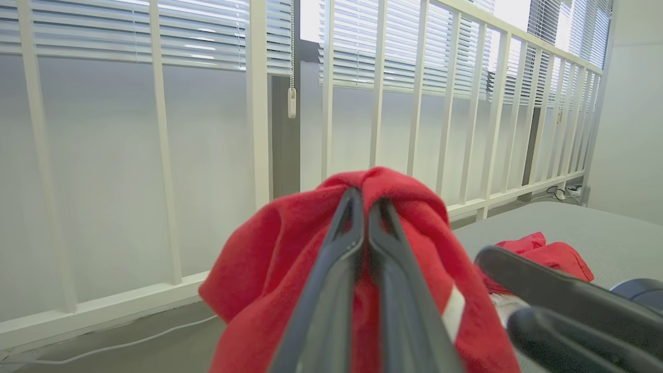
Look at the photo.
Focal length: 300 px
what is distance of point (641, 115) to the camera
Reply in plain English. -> Looks like 1.88 meters.
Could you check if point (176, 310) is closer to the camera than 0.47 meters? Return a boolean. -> false
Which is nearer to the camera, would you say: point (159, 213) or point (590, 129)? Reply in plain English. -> Point (159, 213) is nearer the lens.
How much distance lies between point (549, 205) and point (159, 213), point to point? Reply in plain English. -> About 1.30 meters.
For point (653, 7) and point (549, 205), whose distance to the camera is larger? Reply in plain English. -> Point (653, 7) is more distant.
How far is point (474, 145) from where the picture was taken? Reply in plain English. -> Its depth is about 1.39 meters.
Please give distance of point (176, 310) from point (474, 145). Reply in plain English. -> 1.36 meters
